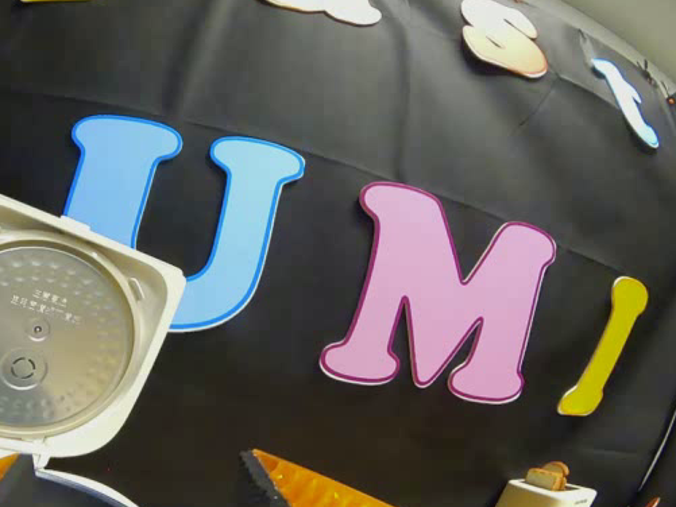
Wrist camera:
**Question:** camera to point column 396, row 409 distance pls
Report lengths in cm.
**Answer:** 60.4 centimeters

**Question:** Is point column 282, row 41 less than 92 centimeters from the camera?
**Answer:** Yes

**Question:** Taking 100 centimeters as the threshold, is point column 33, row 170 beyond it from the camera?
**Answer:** No

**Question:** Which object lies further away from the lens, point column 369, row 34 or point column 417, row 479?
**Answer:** Point column 369, row 34

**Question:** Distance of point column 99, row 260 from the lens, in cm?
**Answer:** 34.0 centimeters

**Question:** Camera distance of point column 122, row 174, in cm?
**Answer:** 53.1 centimeters

